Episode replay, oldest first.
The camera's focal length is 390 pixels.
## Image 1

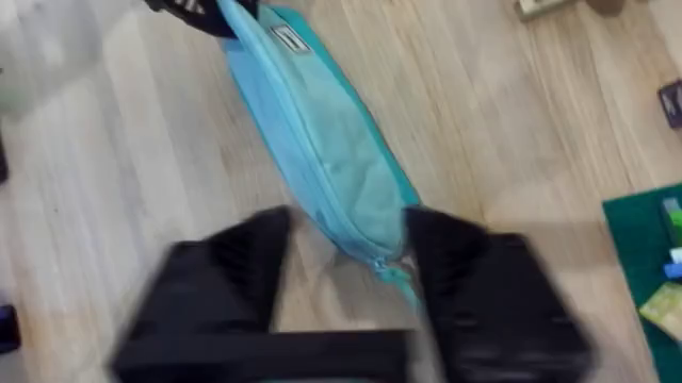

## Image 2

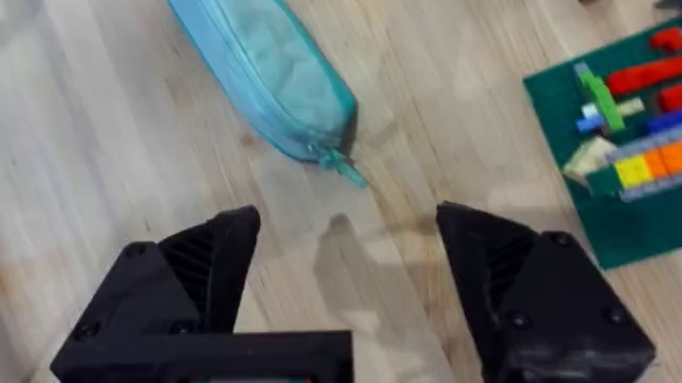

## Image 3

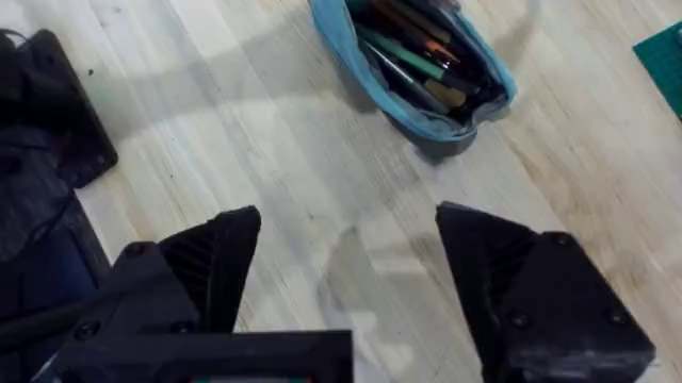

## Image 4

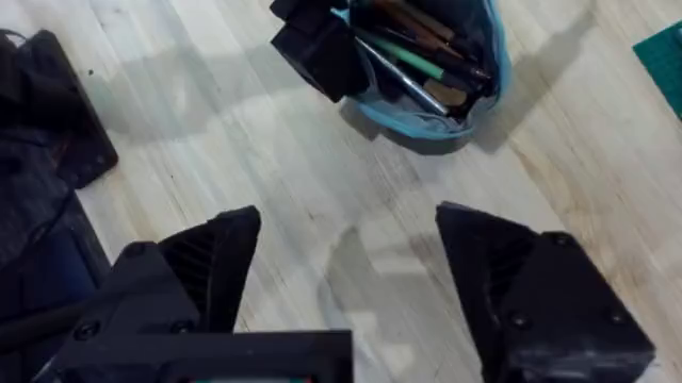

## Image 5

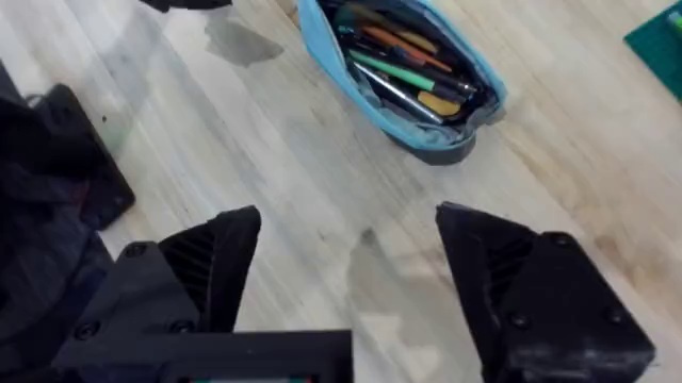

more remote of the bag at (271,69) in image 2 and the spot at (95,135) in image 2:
the spot at (95,135) in image 2
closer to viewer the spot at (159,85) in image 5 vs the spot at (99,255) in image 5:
the spot at (159,85) in image 5
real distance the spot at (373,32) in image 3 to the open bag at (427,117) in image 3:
0.107 m
